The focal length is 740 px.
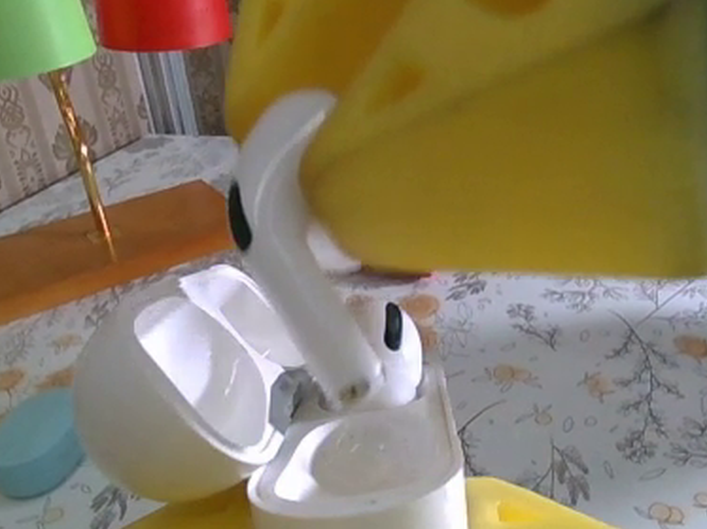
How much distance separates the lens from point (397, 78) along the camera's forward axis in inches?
2.55

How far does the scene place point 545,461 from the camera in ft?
1.115

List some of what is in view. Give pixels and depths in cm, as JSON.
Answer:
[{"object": "pale blue disc", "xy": [42, 444], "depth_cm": 35.3}]

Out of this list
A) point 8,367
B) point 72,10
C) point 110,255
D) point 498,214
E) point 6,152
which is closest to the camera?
point 498,214

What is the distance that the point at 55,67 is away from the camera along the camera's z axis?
403 mm

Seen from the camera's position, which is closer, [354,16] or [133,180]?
[354,16]

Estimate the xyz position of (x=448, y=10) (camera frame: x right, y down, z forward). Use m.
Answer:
(0.008, -0.022, 0.063)

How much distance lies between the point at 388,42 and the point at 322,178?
0.014 m

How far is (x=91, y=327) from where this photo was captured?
0.493m

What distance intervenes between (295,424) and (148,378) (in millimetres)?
18

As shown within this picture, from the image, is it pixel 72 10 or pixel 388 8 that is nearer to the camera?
pixel 388 8

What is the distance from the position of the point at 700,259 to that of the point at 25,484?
35.4 cm

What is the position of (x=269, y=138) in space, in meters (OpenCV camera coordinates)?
(-0.008, -0.013, 0.074)

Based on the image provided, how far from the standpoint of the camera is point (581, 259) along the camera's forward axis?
0.226 feet

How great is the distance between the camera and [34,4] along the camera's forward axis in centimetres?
38.9

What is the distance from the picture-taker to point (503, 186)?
0.207 ft

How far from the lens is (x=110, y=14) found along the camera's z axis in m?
0.441

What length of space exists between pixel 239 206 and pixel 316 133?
11 mm
